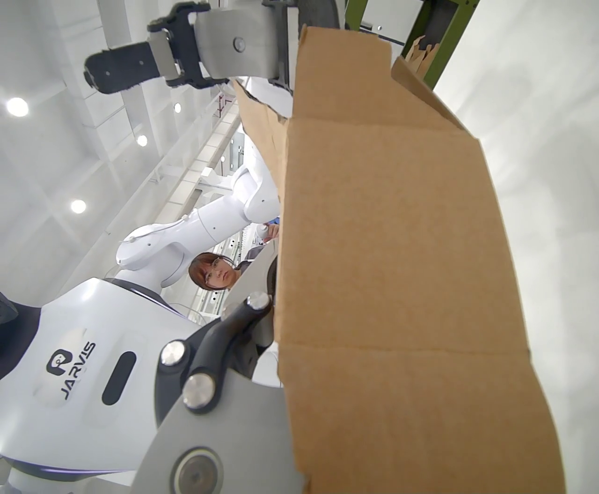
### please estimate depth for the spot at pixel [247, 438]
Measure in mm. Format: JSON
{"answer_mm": 48}

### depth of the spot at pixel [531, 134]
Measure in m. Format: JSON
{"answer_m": 0.221}

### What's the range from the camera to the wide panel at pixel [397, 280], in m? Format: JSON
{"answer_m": 0.055}

